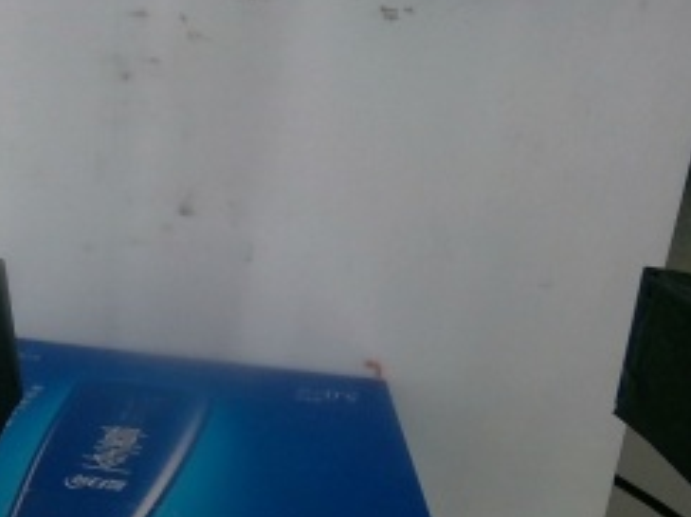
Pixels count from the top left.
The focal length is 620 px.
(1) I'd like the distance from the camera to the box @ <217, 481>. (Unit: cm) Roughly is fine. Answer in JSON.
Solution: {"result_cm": 23}
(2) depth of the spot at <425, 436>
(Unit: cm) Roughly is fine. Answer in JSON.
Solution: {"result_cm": 37}
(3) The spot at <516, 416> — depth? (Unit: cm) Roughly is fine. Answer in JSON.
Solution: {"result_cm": 37}
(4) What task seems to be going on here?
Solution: Possibly picking up or placing a box
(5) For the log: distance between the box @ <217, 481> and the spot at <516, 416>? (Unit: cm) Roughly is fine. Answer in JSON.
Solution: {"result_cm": 20}
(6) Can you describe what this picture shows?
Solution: A blue box with white lettering lies at the lower left against a scuffed, pale surface, with dark objects at the left and right edges.
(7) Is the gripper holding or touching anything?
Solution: No, the gripper does not appear to be holding anything, though its contact with the items at the bottom can't be fully seen.
